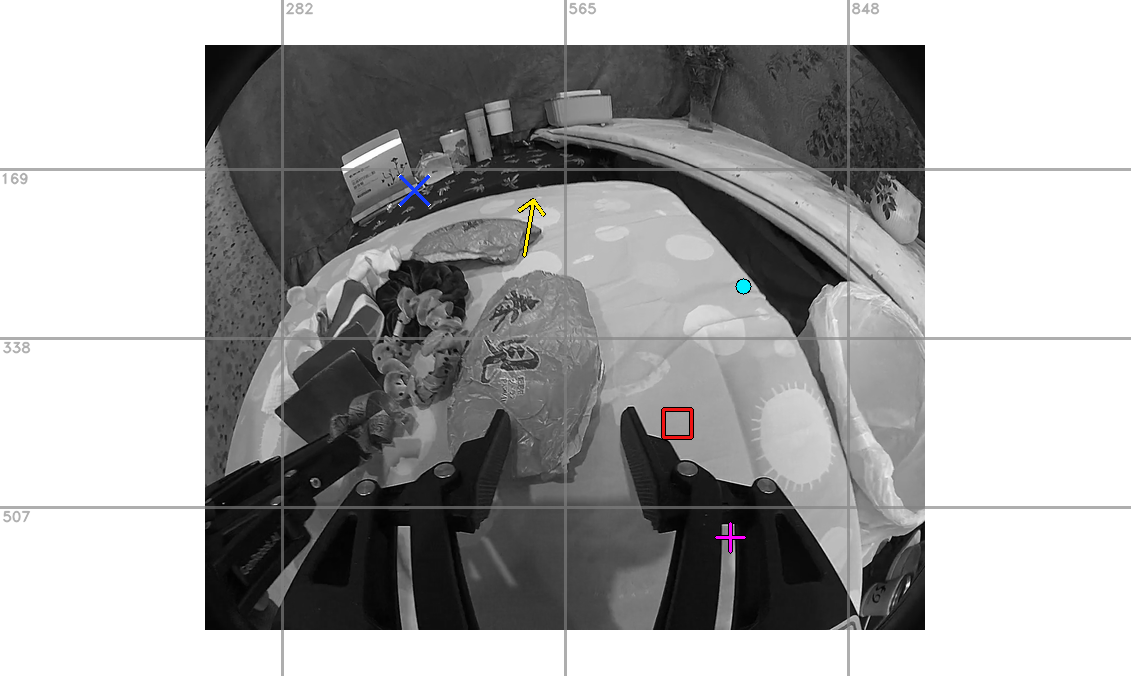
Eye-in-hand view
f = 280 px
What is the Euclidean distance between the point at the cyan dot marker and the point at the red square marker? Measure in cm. 14.1 cm
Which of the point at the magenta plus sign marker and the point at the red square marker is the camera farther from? the point at the red square marker
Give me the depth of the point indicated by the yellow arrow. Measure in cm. 34.4 cm
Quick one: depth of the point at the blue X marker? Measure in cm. 58.5 cm
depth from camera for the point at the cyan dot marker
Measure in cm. 19.6 cm
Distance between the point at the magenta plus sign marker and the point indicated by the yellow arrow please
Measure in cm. 40.5 cm
